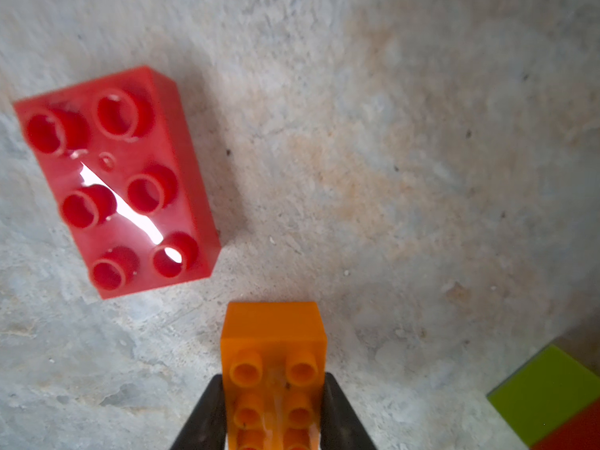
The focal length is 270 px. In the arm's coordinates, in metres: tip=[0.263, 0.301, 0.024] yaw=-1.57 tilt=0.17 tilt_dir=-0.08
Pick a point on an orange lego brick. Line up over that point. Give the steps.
Orange lego brick: pixel (272, 343)
Going straight down, the gripper lands at: (270, 384)
Offset right in the picture ≈ 0.000 m
Offset up in the picture ≈ 0.024 m
Picture right, in the arm's axes = (cos(yaw), sin(yaw)) = (cos(-1.57), sin(-1.57)) = (0.001, -1.000)
Picture up, in the arm's axes = (-sin(yaw), cos(yaw)) = (1.000, 0.001)
Move = offset right × picture right + offset up × picture up = 0.000 × (0.001, -1.000) + 0.024 × (1.000, 0.001) = (0.024, 0.000) m
Target = tip + move = (0.263, 0.301) + (0.024, 0.000) = (0.287, 0.301) m
Distance to move = √(0.024² + 0.000²) = 0.024 m
Lined up before the move (within 0.02 m)? 0.024 ≥ 0.02, so no
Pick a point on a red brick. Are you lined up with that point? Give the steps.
Red brick: pixel (118, 183)
Going straight down, the gripper lands at: (270, 384)
Offset right in the picture ≈ -0.037 m
Offset up in the picture ≈ 0.068 m
Picture right, in the arm's axes = (cos(yaw), sin(yaw)) = (cos(-1.57), sin(-1.57)) = (0.001, -1.000)
Picture up, in the arm's axes = (-sin(yaw), cos(yaw)) = (1.000, 0.001)
Move = offset right × picture right + offset up × picture up = -0.037 × (0.001, -1.000) + 0.068 × (1.000, 0.001) = (0.068, 0.037) m
Target = tip + move = (0.263, 0.301) + (0.068, 0.037) = (0.331, 0.338) m
Distance to move = √(0.068² + 0.037²) = 0.077 m
Lined up (within 0.02 m)? 0.077 ≥ 0.02, so no
